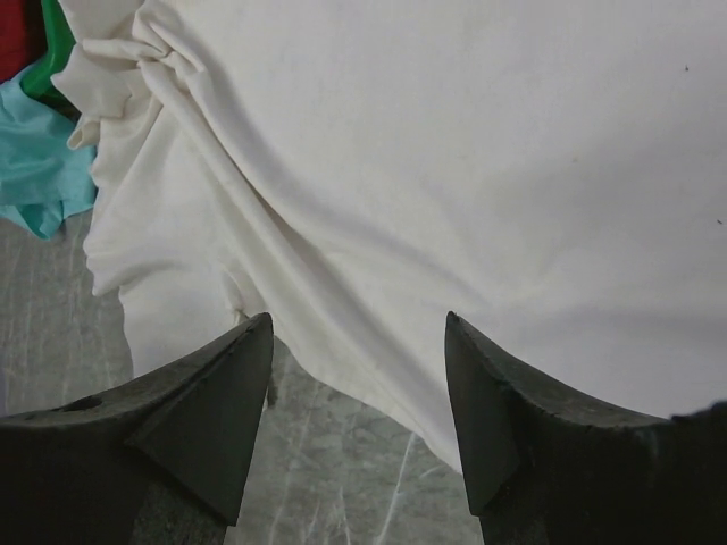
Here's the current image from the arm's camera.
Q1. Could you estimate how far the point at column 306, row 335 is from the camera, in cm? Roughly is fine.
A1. 31

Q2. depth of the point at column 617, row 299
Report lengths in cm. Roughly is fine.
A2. 21

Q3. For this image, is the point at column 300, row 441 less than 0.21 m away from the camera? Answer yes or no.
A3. No.

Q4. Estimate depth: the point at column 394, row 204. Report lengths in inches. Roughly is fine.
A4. 11

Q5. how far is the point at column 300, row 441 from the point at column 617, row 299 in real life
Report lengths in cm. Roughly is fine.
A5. 23

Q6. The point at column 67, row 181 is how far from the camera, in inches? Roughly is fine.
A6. 18

